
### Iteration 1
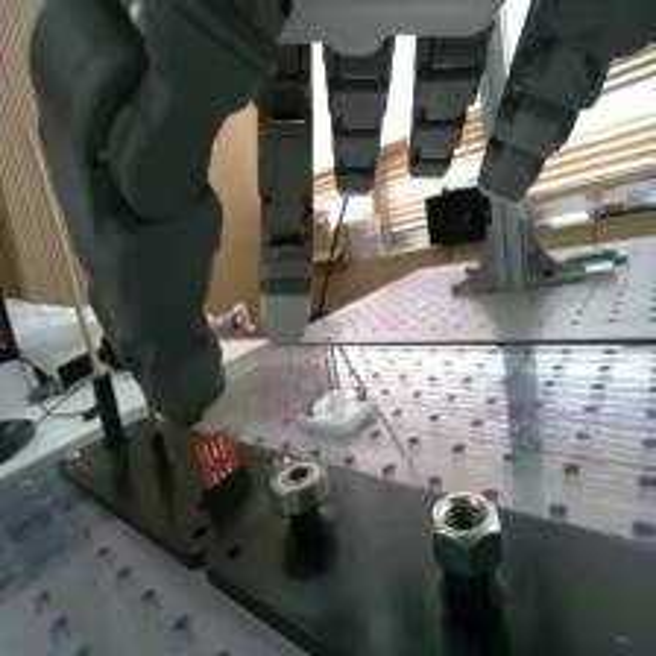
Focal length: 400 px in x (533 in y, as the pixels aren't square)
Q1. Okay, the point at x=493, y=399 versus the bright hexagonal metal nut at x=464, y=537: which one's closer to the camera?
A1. Pretty sure it's the bright hexagonal metal nut at x=464, y=537.

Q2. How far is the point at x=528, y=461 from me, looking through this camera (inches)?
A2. 6.9 in.

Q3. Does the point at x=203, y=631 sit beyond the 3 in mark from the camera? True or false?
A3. True


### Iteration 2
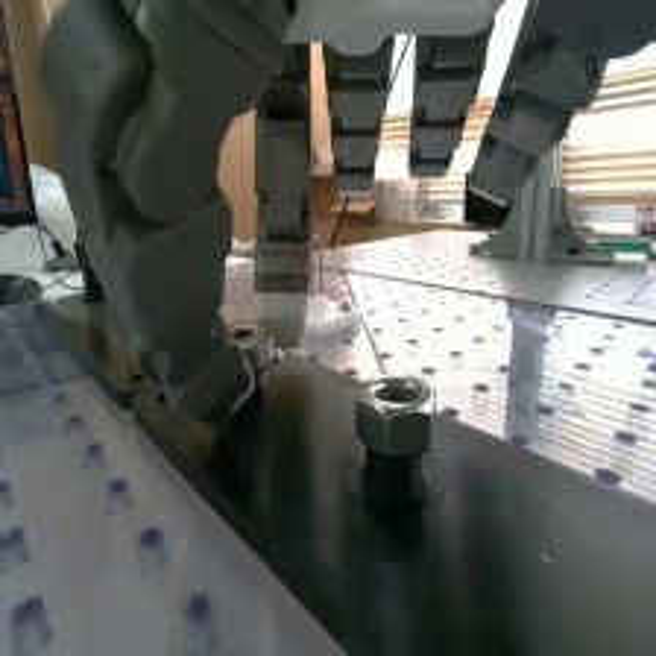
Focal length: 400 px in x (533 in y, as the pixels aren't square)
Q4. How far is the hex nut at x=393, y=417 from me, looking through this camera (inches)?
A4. Its depth is about 3.6 in.

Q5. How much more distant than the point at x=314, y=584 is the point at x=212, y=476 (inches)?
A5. Something like 1.2 in.

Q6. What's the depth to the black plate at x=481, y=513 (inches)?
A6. The camera is 3.6 in from the black plate at x=481, y=513.

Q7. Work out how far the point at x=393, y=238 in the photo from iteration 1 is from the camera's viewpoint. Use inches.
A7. Roughly 116.9 in.


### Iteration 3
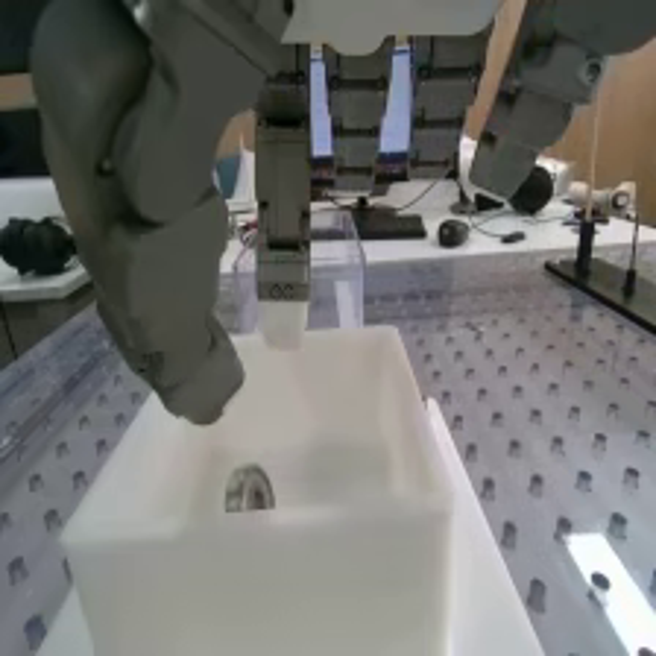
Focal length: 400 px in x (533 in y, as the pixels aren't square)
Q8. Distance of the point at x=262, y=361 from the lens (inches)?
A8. Close to 8.1 in.

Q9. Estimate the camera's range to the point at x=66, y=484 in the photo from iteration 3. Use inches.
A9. The depth is 8.5 in.

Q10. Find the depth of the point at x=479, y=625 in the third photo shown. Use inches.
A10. Estimated at 5.5 in.


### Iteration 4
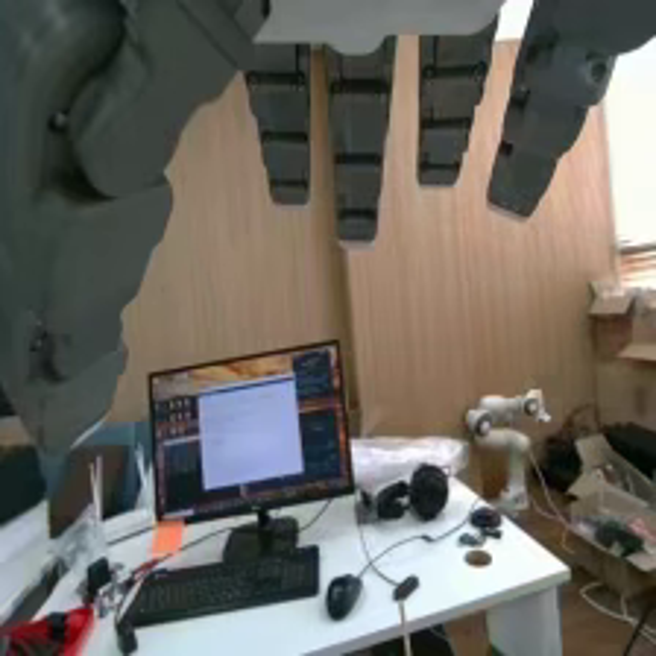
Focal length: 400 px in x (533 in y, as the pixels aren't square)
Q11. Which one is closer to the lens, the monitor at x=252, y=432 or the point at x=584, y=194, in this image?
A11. The monitor at x=252, y=432, it seems.

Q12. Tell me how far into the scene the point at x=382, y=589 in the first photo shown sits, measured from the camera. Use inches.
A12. Around 4.9 in.

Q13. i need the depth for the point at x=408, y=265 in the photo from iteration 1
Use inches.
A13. The camera is 104.6 in from the point at x=408, y=265 in the photo from iteration 1.

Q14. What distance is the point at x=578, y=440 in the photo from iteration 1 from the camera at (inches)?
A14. That's 7.1 in.

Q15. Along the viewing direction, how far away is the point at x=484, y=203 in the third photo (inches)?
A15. 45.1 in, roughly.

